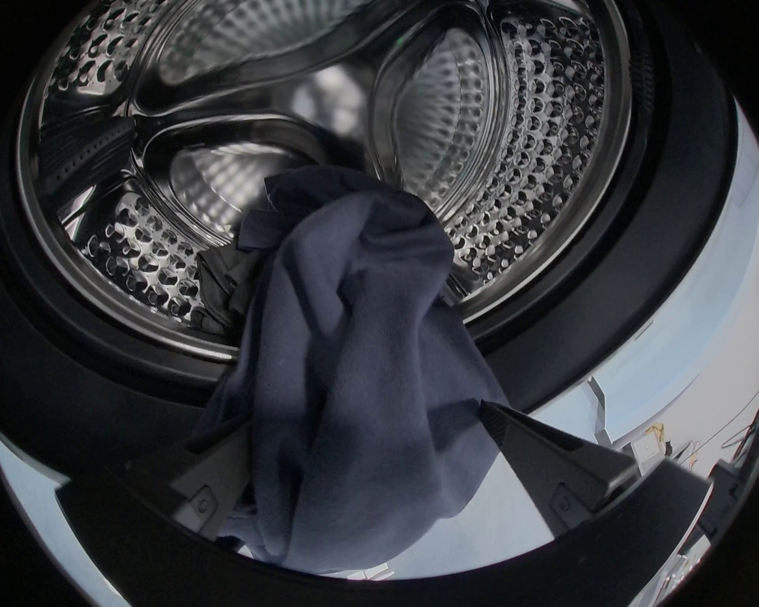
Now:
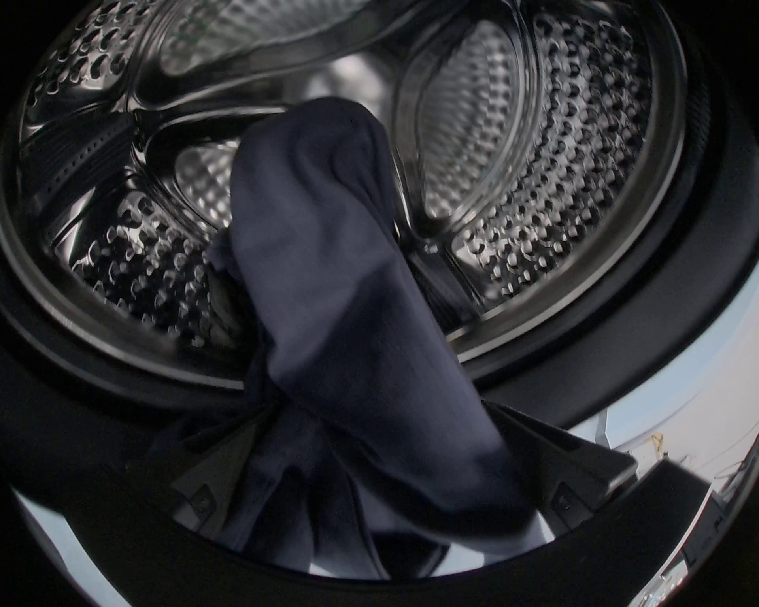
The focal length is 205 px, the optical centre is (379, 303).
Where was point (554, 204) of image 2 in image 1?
[527, 195]
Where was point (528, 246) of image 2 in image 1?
[505, 237]
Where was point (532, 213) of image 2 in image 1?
[507, 206]
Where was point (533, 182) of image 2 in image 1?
[507, 177]
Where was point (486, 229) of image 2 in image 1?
[465, 224]
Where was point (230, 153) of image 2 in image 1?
[221, 158]
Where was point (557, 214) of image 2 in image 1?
[530, 203]
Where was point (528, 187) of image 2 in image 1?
[502, 182]
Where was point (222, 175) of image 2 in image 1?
[215, 181]
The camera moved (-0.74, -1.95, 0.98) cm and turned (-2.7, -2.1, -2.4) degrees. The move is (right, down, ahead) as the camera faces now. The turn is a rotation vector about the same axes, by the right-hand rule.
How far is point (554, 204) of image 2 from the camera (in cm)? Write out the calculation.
Same point in image 1: (527, 195)
Lens distortion: too large to triangulate
Depth by eye: about 17.9 cm
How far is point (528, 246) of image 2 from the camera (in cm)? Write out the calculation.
Same point in image 1: (505, 237)
Lens distortion: too large to triangulate
Depth by eye: about 21.0 cm
